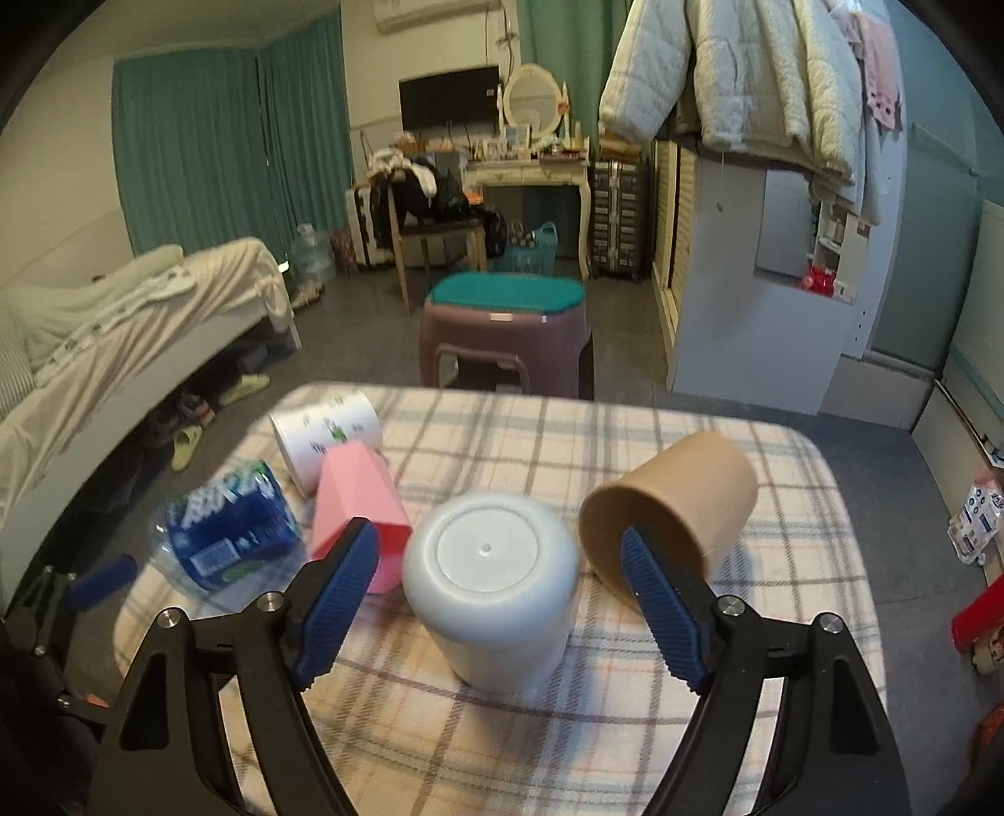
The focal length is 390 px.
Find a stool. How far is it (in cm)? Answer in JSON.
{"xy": [528, 324], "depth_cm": 65.7}
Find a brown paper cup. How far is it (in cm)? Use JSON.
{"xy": [695, 494], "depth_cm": 16.8}
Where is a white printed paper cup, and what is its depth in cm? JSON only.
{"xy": [305, 432], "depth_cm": 26.4}
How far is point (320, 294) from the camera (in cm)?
229.8
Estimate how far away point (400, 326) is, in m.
1.780
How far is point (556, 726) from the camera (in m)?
0.154
